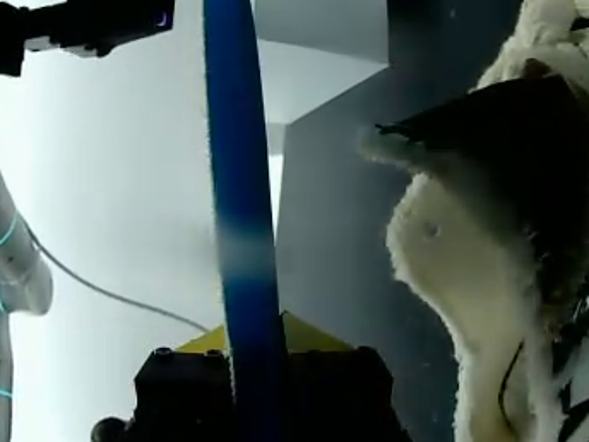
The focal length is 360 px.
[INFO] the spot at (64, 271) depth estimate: 1370 mm.
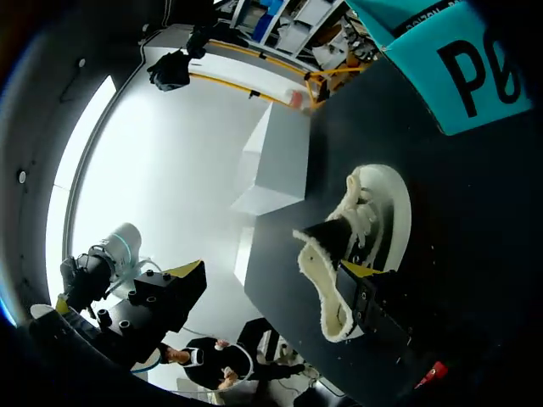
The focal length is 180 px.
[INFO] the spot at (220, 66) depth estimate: 1640 mm.
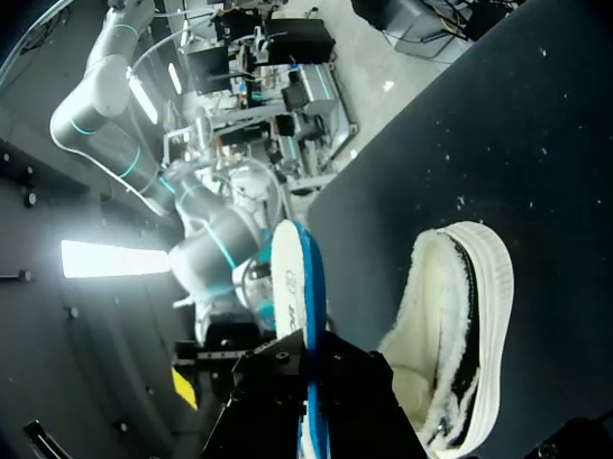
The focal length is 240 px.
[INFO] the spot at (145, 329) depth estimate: 2860 mm.
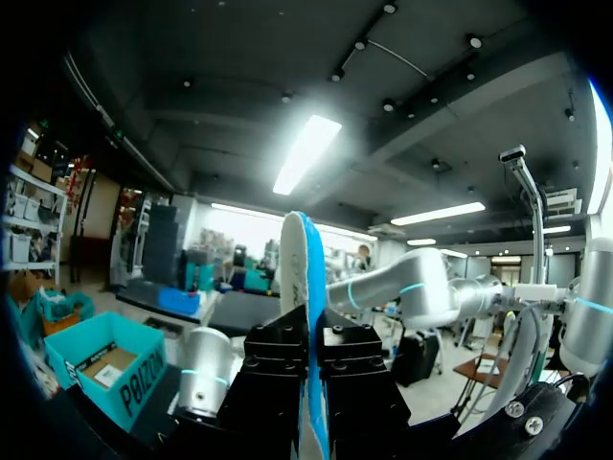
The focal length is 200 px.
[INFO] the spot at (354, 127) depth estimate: 2405 mm.
